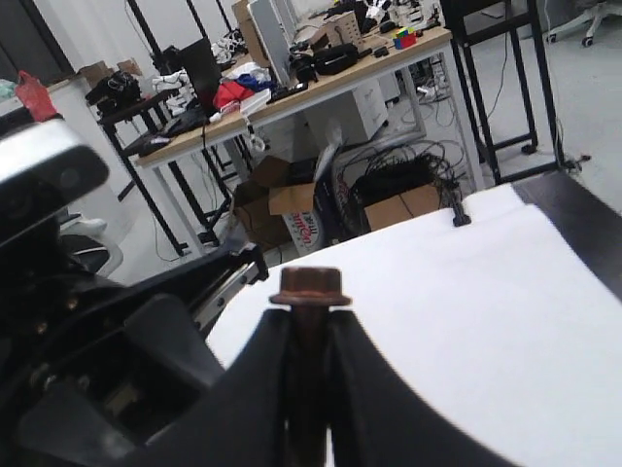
> Which is nearer to the camera, would you say: the spot at pixel <155, 230> or the spot at pixel <295, 408>?
the spot at pixel <295, 408>
> Does the rusty bolt at <310, 286> or the spot at pixel <352, 98> sit farther from the camera?
the spot at pixel <352, 98>
> 500 cm — is the spot at pixel <195, 187> closer than that to the camera? Write 1 for yes and 0 for no.
1
> How much distance separates the camera from the spot at pixel <529, 156> (centimeters)?
approximately 226 cm
> I need to know which is nearer the camera, the spot at pixel <190, 51> or the spot at pixel <17, 16>.
the spot at pixel <190, 51>
> Tell me how far it is between the rusty bolt at <310, 286> and the spot at pixel <190, 51>. I need it in centimeters.
approximately 198 cm
